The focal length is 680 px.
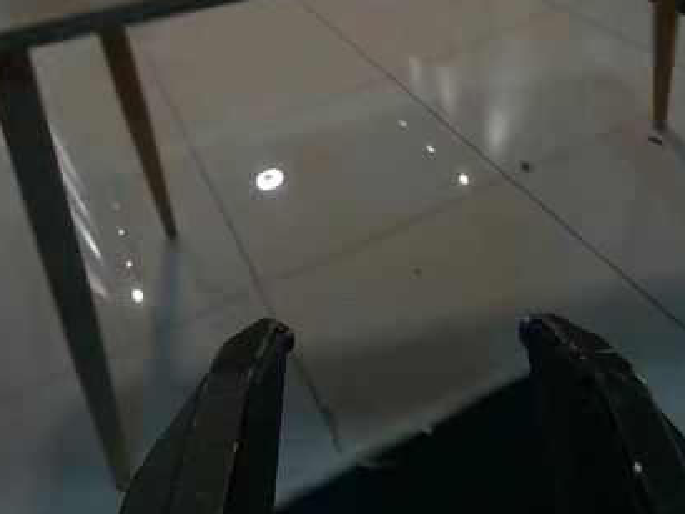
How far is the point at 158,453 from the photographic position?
0.081 metres

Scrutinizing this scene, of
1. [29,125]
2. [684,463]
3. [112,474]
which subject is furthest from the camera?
[112,474]

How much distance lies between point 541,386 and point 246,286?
115.6 cm

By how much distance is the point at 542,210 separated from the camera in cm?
125.2

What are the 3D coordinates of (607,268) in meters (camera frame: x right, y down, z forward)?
(0.441, 0.019, 1.125)

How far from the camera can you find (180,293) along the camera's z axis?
1262 mm

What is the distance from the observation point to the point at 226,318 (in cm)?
119.6

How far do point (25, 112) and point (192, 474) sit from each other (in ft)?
2.204

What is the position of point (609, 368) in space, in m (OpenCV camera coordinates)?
(0.034, 0.014, 0.087)

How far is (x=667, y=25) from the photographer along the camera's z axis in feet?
3.816

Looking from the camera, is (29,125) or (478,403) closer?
(29,125)

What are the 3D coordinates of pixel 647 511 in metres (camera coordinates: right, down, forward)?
(0.032, 0.027, 0.070)

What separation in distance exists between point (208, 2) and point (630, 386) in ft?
1.739

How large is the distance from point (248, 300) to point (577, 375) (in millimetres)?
1151

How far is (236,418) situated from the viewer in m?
0.081

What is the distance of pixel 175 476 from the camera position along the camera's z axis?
0.244ft

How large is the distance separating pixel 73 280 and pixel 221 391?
0.726 metres

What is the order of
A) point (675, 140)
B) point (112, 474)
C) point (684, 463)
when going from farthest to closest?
point (675, 140)
point (112, 474)
point (684, 463)

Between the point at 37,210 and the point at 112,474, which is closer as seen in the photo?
the point at 37,210

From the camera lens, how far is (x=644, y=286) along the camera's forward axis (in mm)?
1082

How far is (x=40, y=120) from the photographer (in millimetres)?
670
